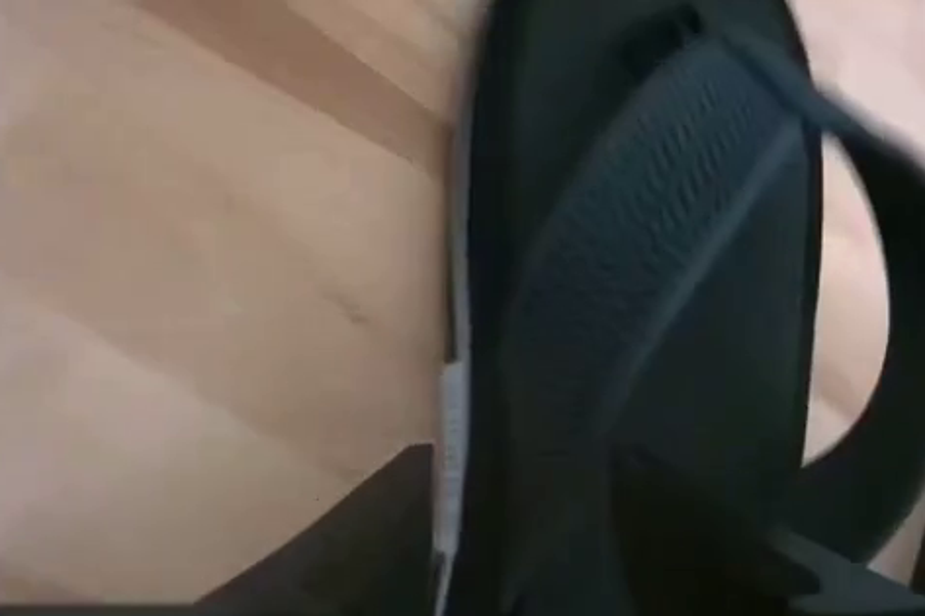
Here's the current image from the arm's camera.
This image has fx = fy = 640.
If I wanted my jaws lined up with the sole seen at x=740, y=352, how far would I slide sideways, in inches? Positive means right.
+2
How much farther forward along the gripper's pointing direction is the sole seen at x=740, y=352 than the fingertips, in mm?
42
